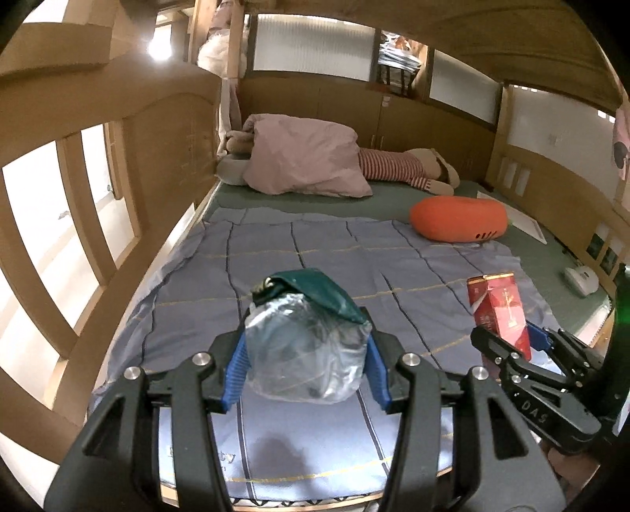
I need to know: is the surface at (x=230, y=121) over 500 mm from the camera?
Yes
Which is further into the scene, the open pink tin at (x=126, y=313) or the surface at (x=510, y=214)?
Not found
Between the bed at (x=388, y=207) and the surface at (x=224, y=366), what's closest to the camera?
The surface at (x=224, y=366)
